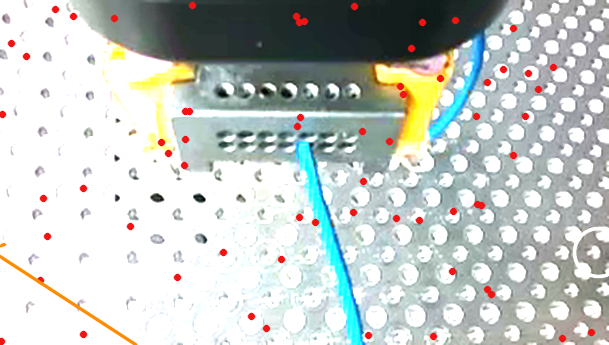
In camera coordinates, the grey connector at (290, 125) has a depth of twelve centimetres.
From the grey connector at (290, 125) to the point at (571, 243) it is twenty-seven centimetres.
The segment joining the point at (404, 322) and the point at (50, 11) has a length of twenty-three centimetres.
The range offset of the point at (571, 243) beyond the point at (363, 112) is twenty-three centimetres.
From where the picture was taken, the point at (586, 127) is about thirty-eight centimetres away.
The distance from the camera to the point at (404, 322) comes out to thirty centimetres.
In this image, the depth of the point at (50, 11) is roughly thirty-two centimetres.
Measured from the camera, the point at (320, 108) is eleven centimetres away.
